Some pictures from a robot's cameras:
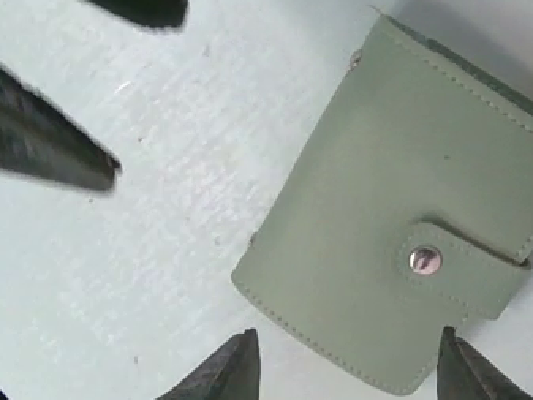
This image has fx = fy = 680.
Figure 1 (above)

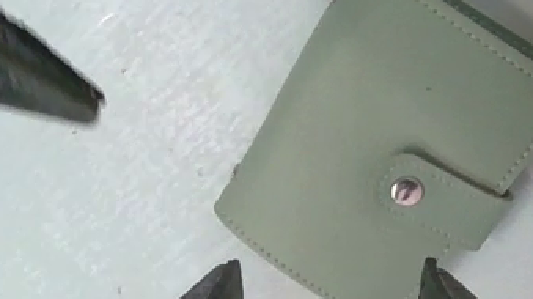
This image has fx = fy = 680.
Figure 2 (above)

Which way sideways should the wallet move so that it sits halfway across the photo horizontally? Left
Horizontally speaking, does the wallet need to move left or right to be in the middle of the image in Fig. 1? Left
